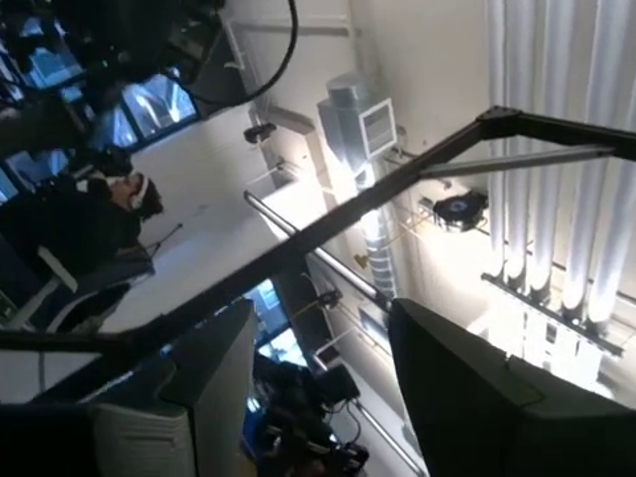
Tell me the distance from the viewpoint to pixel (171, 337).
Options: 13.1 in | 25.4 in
25.4 in
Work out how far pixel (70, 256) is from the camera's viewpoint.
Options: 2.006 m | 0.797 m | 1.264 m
2.006 m
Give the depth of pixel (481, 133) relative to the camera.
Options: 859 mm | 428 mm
859 mm
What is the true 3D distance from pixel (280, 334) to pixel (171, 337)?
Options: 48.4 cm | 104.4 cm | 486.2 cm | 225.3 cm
486.2 cm
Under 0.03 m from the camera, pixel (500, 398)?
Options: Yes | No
No
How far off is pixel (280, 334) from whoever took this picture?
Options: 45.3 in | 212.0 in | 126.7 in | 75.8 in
212.0 in
